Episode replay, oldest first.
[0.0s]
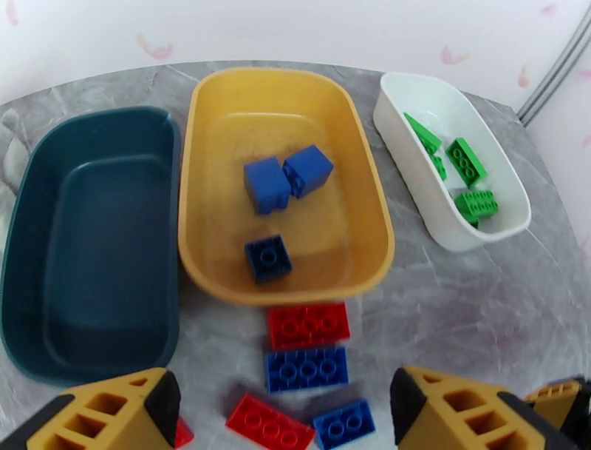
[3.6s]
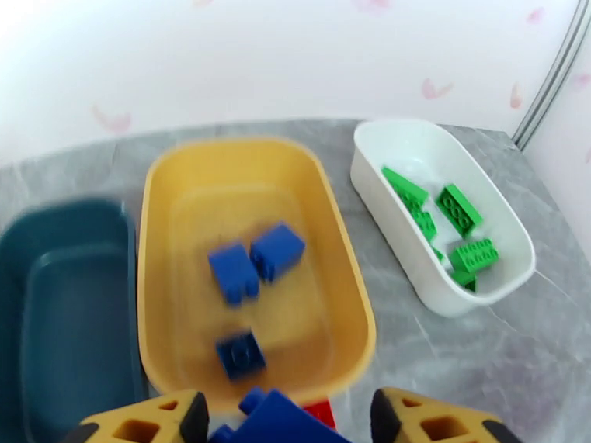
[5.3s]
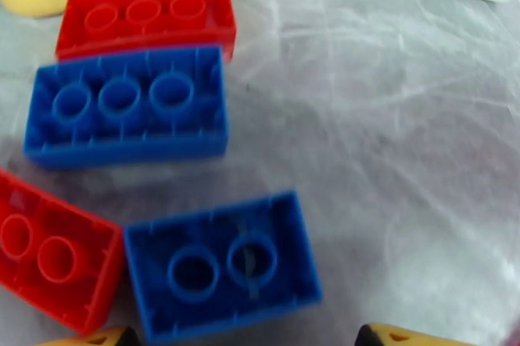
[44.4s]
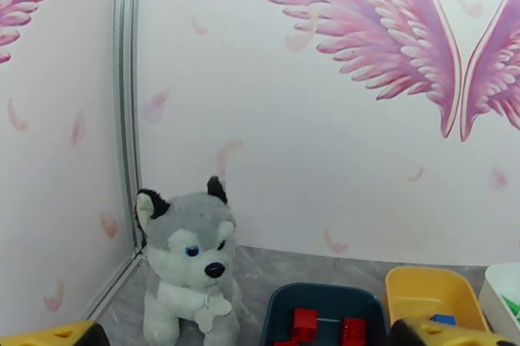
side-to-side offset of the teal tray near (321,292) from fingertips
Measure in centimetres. Right by 10.4 cm
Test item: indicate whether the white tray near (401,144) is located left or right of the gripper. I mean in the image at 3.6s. Right
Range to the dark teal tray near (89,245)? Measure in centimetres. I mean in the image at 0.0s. 25.1 cm
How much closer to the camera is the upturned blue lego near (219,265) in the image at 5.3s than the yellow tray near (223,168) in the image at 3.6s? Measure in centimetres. 24.2 cm
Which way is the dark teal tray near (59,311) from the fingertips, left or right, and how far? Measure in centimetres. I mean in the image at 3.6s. Left by 22.4 cm
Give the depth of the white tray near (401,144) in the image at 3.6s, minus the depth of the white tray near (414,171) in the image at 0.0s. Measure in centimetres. 8.5 cm
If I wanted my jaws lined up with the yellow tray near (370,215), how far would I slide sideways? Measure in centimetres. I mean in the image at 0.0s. Right by 7.1 cm
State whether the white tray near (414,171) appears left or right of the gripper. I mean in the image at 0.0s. Right
